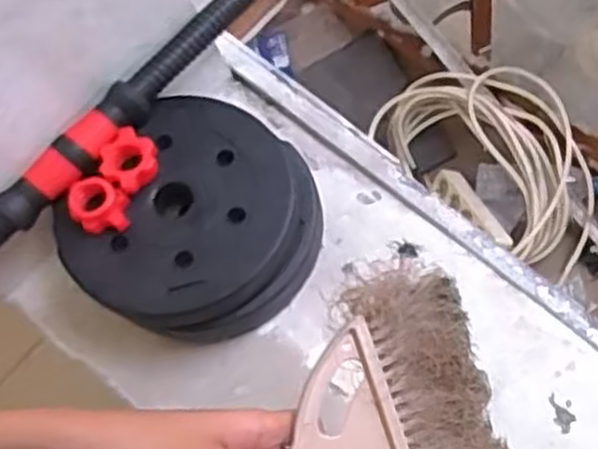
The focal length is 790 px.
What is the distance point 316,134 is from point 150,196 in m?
0.15

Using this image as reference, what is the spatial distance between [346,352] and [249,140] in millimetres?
277

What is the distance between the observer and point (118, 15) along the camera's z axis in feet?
2.01

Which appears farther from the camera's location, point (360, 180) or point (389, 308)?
point (360, 180)

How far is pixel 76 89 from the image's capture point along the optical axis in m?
0.64

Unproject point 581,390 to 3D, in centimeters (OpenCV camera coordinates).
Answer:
(22.0, 13.0, 58.8)

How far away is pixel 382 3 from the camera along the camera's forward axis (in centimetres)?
163.5

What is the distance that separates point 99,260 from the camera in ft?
2.09

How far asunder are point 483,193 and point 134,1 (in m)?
0.82

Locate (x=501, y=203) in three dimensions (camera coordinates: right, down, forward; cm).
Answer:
(33.9, -3.6, 129.9)

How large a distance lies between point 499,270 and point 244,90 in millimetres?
283

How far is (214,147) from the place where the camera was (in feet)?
2.15

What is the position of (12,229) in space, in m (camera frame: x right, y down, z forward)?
(-0.203, 0.005, 0.632)

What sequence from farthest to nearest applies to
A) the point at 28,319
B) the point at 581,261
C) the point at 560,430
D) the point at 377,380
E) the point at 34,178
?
the point at 581,261 > the point at 28,319 > the point at 34,178 > the point at 560,430 > the point at 377,380

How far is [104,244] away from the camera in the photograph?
2.098 ft

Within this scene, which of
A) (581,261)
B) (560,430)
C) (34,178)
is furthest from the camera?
(581,261)

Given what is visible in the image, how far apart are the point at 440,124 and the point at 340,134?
28.42 inches

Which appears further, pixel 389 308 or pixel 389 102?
pixel 389 102

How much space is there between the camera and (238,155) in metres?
0.65

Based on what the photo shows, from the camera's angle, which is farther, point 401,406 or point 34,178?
point 34,178

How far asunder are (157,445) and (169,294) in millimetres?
237

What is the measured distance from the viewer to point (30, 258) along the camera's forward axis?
0.71 metres

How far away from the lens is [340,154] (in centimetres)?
69.5
